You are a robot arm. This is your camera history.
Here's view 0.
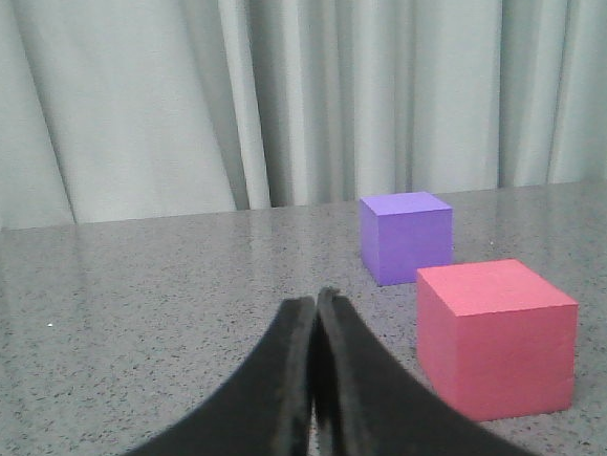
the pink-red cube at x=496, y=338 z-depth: 242 mm
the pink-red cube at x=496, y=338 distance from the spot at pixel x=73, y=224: 556 mm
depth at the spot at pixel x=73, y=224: 647 mm
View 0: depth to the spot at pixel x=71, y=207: 651 mm
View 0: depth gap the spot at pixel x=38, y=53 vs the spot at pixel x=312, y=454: 342 mm
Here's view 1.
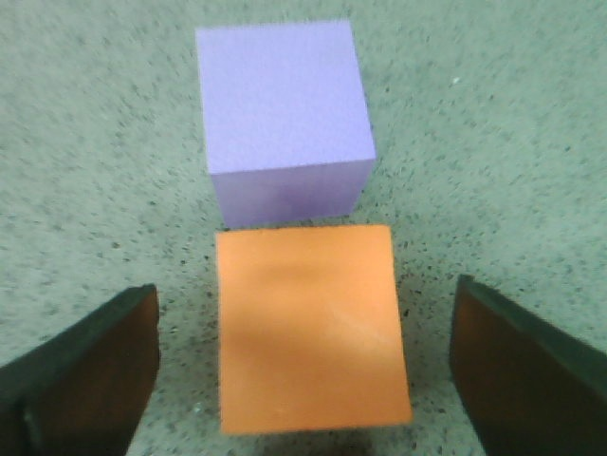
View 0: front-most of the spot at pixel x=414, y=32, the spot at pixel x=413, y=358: The spot at pixel x=413, y=358
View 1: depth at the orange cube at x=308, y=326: 146 mm
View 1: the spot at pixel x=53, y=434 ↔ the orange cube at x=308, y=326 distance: 87 mm
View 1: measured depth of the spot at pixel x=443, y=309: 209 mm
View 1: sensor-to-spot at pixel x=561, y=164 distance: 238 mm
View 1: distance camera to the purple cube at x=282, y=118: 170 mm
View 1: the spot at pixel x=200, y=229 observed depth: 215 mm
